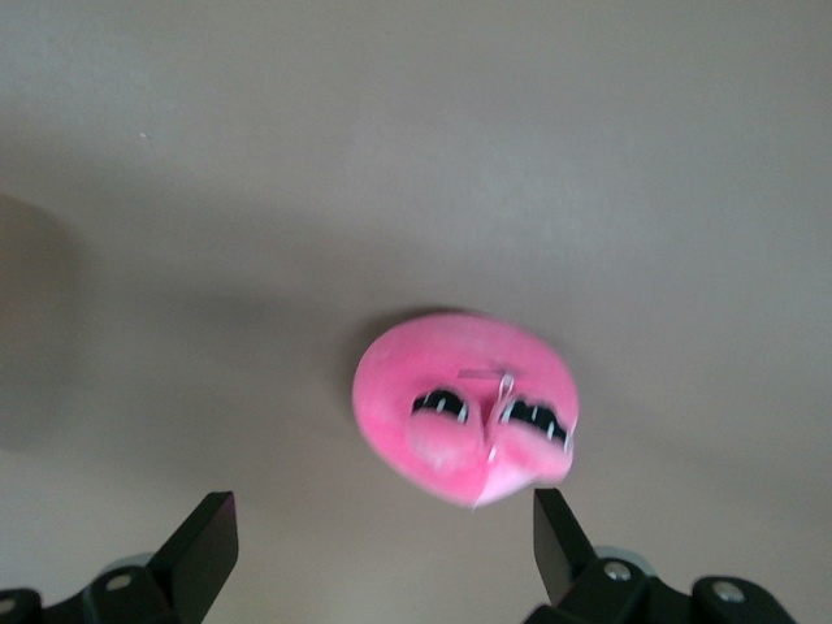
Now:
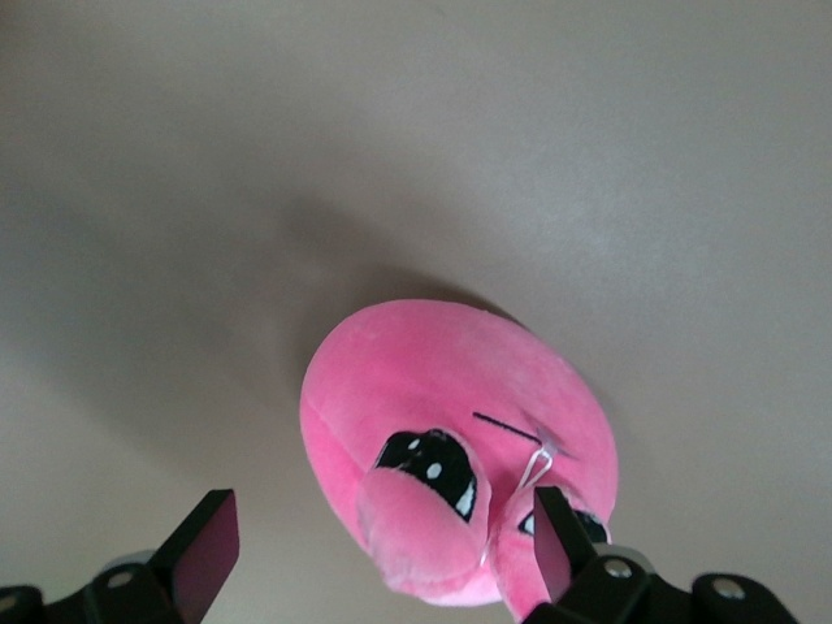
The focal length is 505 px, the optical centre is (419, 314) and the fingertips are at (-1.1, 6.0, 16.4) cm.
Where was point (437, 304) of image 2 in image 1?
[417, 320]
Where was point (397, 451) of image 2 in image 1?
[418, 404]
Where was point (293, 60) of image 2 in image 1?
[269, 206]
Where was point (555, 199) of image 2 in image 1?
[469, 226]
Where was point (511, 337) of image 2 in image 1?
[468, 322]
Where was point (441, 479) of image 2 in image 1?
[446, 407]
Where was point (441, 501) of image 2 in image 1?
[449, 417]
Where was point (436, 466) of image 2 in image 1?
[441, 401]
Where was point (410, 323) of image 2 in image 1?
[404, 337]
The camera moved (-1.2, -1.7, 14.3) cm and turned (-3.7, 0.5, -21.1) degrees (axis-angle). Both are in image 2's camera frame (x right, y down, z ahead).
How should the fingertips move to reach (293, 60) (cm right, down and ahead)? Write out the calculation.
Match in image 1: (269, 206)
Lens distortion: small
Corrected for the turn = (269, 206) rotated by (3.7, -0.5, 21.1) degrees = (317, 123)
Shift in y = 123 - 60 = 63 px
Pixels from centre = 123 - 314 = -191 px
Depth = (focal length * move down - pixels from centre * move ahead) / shift = (505 * (-1.7) - (-191) * 14.3) / 63 = (-858.5 - (-2731.3)) / 63 = 1872.8 / 63 = 29.7 cm
Right of the camera ≈ -7.5 cm
Down from the camera ≈ -15.1 cm
From the fingertips = (right, down, depth) - fingertips = (-7.5, -15.1, 29.7) - (-1.1, 6.0, 16.4) = (-6.4, -21.1, 13.3) cm
Is that point where the fingertips would close? no
